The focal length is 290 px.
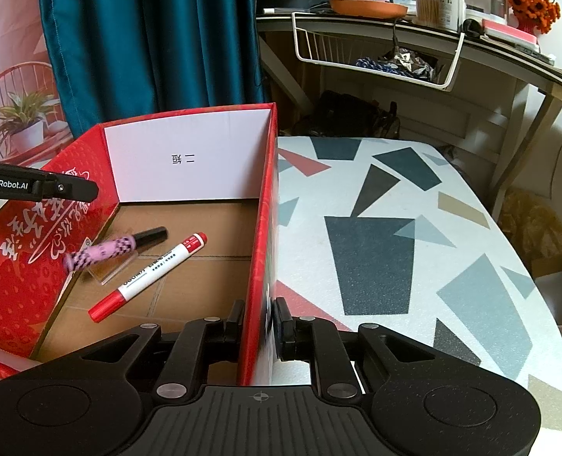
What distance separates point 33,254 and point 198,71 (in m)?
0.460

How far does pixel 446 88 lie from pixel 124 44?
597mm

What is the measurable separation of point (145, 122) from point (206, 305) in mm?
220

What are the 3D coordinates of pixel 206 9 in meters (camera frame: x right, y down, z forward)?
(-0.141, -0.454, 0.457)

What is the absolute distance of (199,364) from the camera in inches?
2.59

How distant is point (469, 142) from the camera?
0.854 m

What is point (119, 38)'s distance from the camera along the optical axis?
0.400 metres

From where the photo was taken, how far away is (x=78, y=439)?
0.032 metres

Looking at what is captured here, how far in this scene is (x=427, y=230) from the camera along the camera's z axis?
0.323m

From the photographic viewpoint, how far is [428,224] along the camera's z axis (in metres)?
0.333

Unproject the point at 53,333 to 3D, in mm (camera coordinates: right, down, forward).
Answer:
(-212, 99, 197)

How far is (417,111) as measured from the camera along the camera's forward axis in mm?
923

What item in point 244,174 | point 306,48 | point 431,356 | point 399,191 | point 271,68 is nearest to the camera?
point 431,356

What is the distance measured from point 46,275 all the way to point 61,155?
4.90 inches

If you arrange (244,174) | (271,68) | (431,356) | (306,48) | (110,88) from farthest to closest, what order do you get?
(271,68)
(306,48)
(110,88)
(244,174)
(431,356)

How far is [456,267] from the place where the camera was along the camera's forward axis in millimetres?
275

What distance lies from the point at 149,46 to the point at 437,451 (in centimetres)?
64.6

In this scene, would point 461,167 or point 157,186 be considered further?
point 461,167

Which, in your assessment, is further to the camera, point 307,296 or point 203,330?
point 307,296

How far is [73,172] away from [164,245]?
134 mm

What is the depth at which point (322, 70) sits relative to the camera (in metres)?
1.014

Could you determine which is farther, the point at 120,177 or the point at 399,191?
the point at 399,191

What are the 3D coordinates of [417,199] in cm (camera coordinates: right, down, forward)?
(19.3, -4.1, 37.6)
